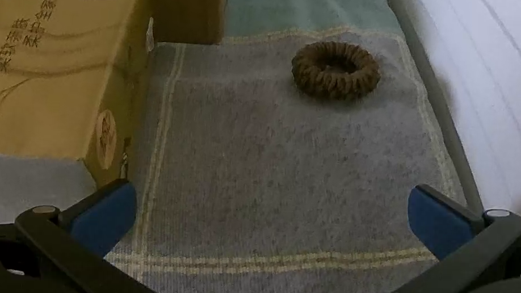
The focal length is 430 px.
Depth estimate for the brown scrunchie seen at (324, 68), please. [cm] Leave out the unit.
22.8
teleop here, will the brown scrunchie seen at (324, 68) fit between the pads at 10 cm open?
yes
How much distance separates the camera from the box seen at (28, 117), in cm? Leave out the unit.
13.8
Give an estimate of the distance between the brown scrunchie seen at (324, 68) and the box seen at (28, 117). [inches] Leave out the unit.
5.9
